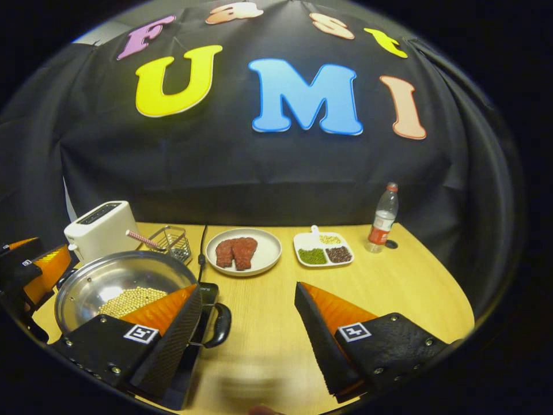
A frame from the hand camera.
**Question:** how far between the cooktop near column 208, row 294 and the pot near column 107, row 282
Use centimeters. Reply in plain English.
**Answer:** The segment joining the cooktop near column 208, row 294 and the pot near column 107, row 282 has a length of 20.6 cm.

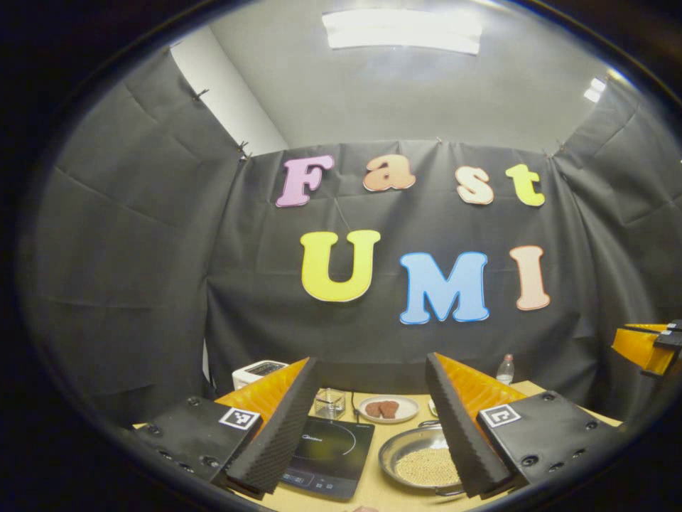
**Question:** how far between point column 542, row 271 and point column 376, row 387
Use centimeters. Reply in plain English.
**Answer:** The segment joining point column 542, row 271 and point column 376, row 387 has a length of 99.7 cm.

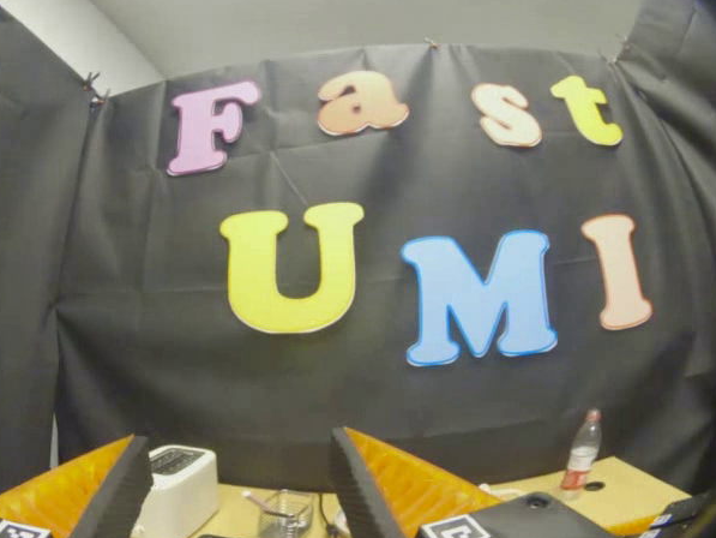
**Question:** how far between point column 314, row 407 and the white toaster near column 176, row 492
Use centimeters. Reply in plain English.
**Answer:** The segment joining point column 314, row 407 and the white toaster near column 176, row 492 has a length of 41.1 cm.

